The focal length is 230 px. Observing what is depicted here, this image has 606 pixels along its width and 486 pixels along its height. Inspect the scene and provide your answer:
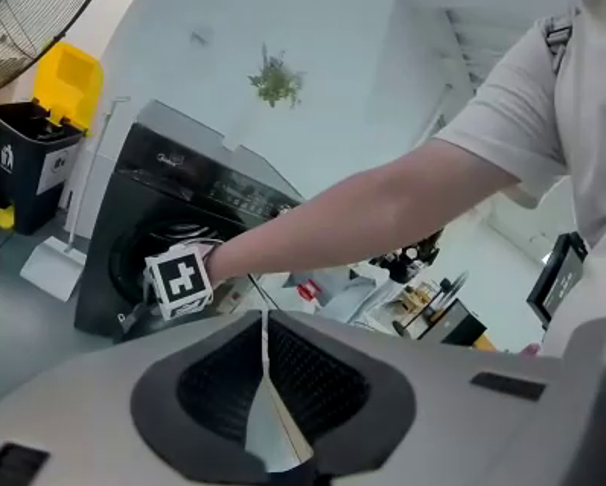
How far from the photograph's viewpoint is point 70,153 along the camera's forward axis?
26.53 inches

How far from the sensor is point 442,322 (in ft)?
9.41

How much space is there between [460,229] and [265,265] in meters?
5.79

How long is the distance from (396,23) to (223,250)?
6.352ft

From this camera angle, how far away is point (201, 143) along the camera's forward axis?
0.55 m

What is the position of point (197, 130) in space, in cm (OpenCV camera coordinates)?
(-34.9, -37.3, 65.4)

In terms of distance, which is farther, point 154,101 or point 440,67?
point 440,67

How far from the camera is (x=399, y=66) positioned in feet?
4.65

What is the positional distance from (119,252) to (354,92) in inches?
63.90

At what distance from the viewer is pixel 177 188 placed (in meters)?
0.49

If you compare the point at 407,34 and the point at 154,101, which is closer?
the point at 154,101

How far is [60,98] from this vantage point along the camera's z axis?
1.872 feet

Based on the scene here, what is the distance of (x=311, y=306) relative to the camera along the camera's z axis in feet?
4.21

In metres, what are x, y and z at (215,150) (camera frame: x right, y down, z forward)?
(-0.248, -0.264, 0.589)

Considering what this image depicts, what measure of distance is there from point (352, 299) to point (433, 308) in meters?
2.75

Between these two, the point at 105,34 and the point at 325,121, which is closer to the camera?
the point at 105,34

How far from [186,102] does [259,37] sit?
0.53 metres

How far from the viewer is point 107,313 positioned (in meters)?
0.65

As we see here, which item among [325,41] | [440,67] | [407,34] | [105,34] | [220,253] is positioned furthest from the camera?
[440,67]

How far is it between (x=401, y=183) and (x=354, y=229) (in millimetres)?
72

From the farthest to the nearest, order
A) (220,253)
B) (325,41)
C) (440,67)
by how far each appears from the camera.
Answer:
1. (440,67)
2. (325,41)
3. (220,253)

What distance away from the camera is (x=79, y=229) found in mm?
881

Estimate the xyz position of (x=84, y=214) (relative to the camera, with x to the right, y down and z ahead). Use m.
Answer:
(-1.101, -0.106, 0.855)
